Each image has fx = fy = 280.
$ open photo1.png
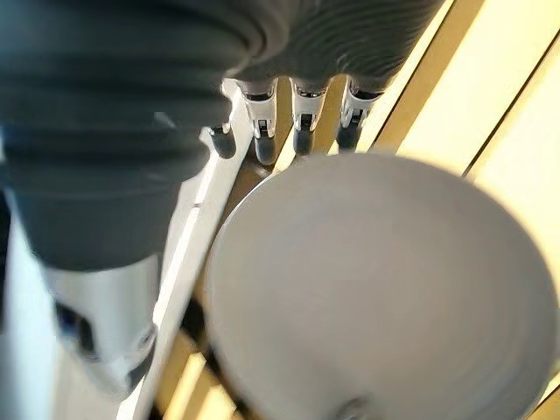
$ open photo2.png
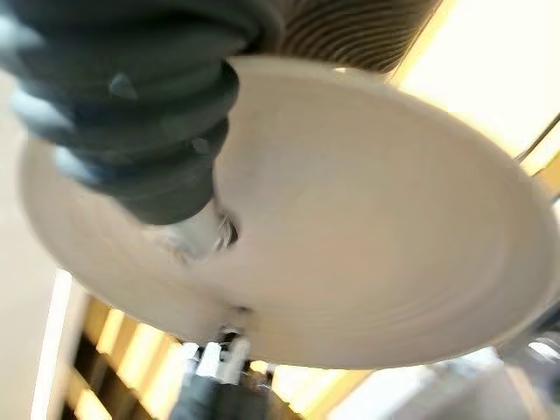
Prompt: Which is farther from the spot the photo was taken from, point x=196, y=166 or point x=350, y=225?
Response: Point x=350, y=225, I'd say.

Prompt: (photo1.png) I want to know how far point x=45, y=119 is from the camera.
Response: Estimated at 4.6 cm.

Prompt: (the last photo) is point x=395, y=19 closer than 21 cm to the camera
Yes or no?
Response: Yes

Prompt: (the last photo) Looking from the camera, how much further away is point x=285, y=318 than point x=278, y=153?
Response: Around 9.9 cm deeper.

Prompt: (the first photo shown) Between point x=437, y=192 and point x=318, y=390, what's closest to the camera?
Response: Point x=437, y=192 sits closer.

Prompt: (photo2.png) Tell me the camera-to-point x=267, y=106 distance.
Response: Close to 8.3 cm.

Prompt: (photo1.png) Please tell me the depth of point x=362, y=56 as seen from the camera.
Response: Maybe 8.0 cm.

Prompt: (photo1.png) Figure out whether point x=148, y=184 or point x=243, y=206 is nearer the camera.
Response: Point x=148, y=184, it seems.

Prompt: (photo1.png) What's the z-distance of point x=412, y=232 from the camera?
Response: Approximately 16.1 cm.

